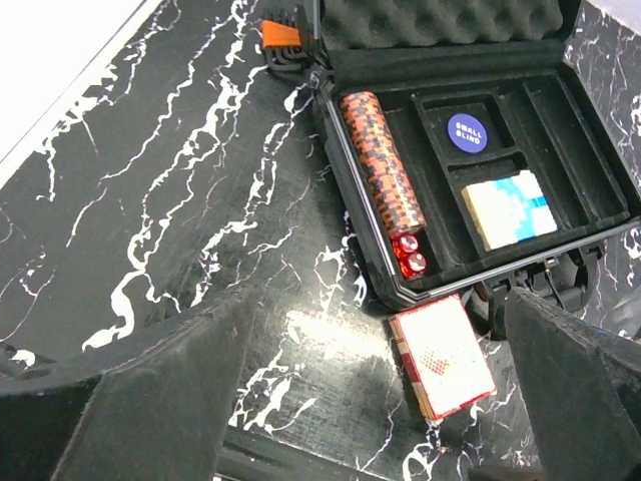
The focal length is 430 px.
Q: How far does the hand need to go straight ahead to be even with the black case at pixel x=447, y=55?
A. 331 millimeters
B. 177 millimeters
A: A
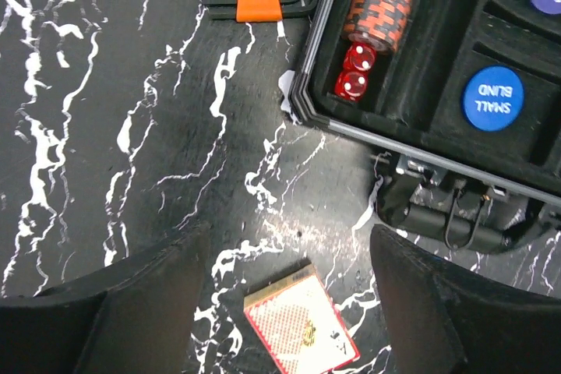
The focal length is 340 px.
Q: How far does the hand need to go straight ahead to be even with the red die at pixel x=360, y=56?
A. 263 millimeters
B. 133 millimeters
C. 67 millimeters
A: B
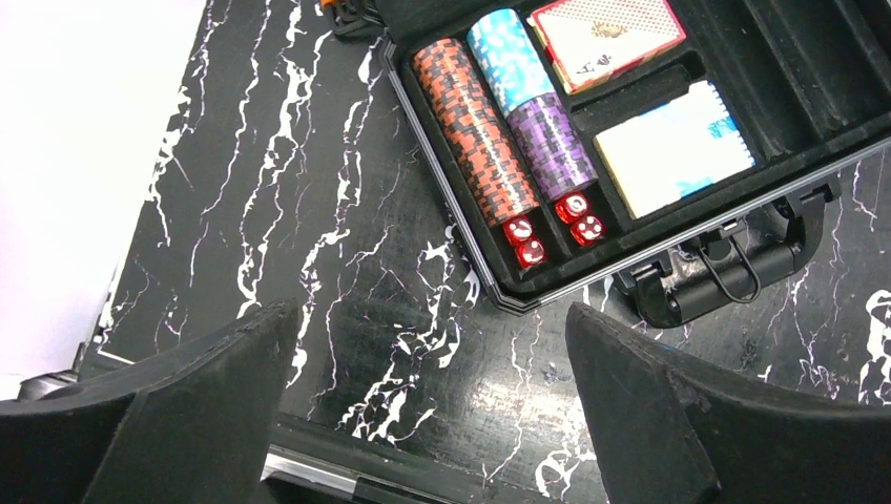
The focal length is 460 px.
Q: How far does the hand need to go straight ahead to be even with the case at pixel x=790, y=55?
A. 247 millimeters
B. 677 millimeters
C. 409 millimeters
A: A
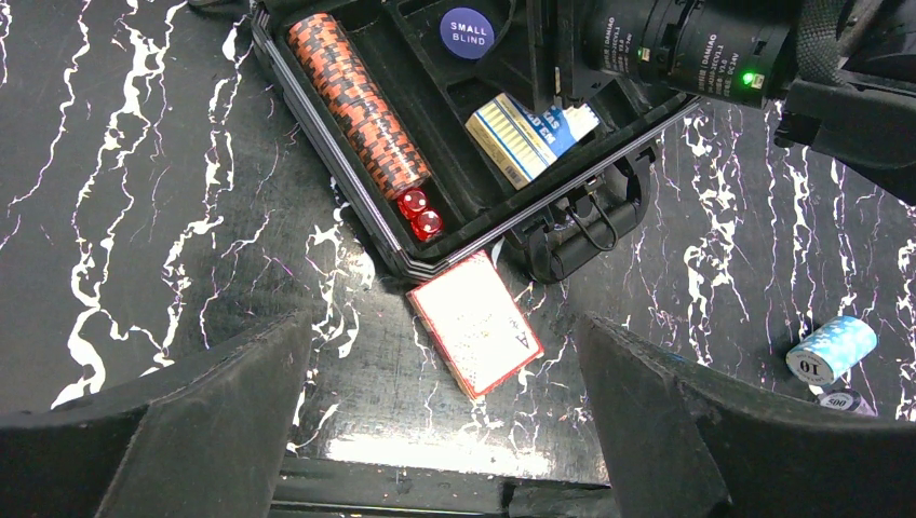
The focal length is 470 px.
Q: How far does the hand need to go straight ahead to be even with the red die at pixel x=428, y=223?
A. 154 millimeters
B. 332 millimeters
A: A
